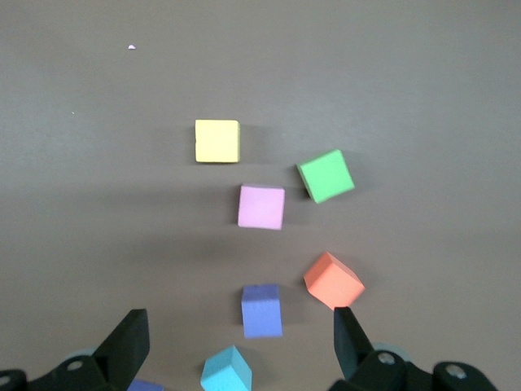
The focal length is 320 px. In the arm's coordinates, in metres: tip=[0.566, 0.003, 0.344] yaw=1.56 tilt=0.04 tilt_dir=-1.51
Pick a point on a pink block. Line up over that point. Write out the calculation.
Pink block: pixel (261, 204)
Spot straight below the gripper: (260, 213)
Gap right in the image ≈ 0.002 m
Gap up in the image ≈ 0.014 m
Image right, in the arm's axes = (cos(yaw), sin(yaw)) = (cos(1.56), sin(1.56)) = (0.011, 1.000)
Image up, in the arm's axes = (-sin(yaw), cos(yaw)) = (-1.000, 0.011)
Move = gap right * image right + gap up * image up = 0.002 * (0.011, 1.000) + 0.014 * (-1.000, 0.011) = (-0.014, 0.002) m
Goal = tip + move = (0.566, 0.003) + (-0.014, 0.002) = (0.552, 0.005) m
Distance to move = sqrt((-0.014)^2 + 0.002^2) = 0.014 m
Already lined up (within 0.02 m)? 0.014 < 0.02, so yes
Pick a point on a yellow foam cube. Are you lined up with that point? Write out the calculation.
Yellow foam cube: pixel (217, 140)
Spot straight below the gripper: (260, 213)
Gap right in the image ≈ -0.057 m
Gap up in the image ≈ 0.105 m
Image right, in the arm's axes = (cos(yaw), sin(yaw)) = (cos(1.56), sin(1.56)) = (0.011, 1.000)
Image up, in the arm's axes = (-sin(yaw), cos(yaw)) = (-1.000, 0.011)
Move = gap right * image right + gap up * image up = -0.057 * (0.011, 1.000) + 0.105 * (-1.000, 0.011) = (-0.106, -0.056) m
Goal = tip + move = (0.566, 0.003) + (-0.106, -0.056) = (0.460, -0.053) m
Distance to move = sqrt((-0.106)^2 + (-0.056)^2) = 0.120 m
Lined up (within 0.02 m)? 0.120 >= 0.02, so no
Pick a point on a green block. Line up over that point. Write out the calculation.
Green block: pixel (324, 174)
Spot straight below the gripper: (260, 213)
Gap right in the image ≈ 0.091 m
Gap up in the image ≈ 0.055 m
Image right, in the arm's axes = (cos(yaw), sin(yaw)) = (cos(1.56), sin(1.56)) = (0.011, 1.000)
Image up, in the arm's axes = (-sin(yaw), cos(yaw)) = (-1.000, 0.011)
Move = gap right * image right + gap up * image up = 0.091 * (0.011, 1.000) + 0.055 * (-1.000, 0.011) = (-0.054, 0.092) m
Goal = tip + move = (0.566, 0.003) + (-0.054, 0.092) = (0.512, 0.095) m
Distance to move = sqrt((-0.054)^2 + 0.092^2) = 0.107 m
Already lined up (within 0.02 m)? 0.107 >= 0.02, so no
